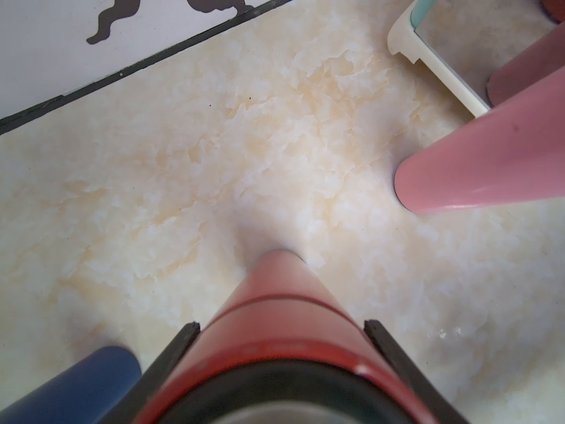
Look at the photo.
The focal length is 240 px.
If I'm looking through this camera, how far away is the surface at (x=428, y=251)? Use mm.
264 mm.

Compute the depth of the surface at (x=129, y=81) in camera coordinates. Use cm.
26.8 cm.

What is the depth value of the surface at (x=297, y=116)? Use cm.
27.1 cm.

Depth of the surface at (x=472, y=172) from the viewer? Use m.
0.171 m.

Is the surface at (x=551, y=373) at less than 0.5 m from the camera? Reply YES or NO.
YES.

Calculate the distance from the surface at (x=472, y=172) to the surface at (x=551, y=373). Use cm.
24.9 cm.

